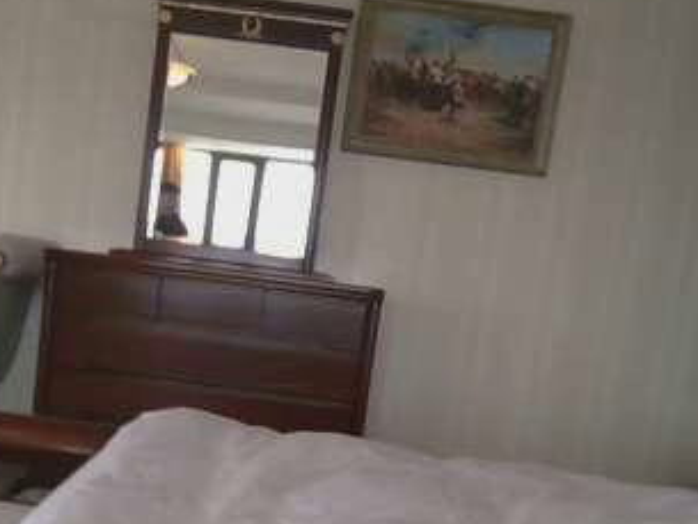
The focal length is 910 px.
Depth order question: does the spot at pixel (275, 458) come after the spot at pixel (371, 431) going away from the camera?
[a] Yes
[b] No
b
Depth order question: does the spot at pixel (46, 371) come after the spot at pixel (408, 316) going away from the camera?
[a] Yes
[b] No
b
Depth order question: does the spot at pixel (120, 326) come after the spot at pixel (408, 60) going away from the camera?
[a] Yes
[b] No
b
At what distance from the camera does the spot at pixel (554, 154) appear?
[a] 3.7 m
[b] 9.3 m
[c] 5.9 m
[d] 14.8 m
a
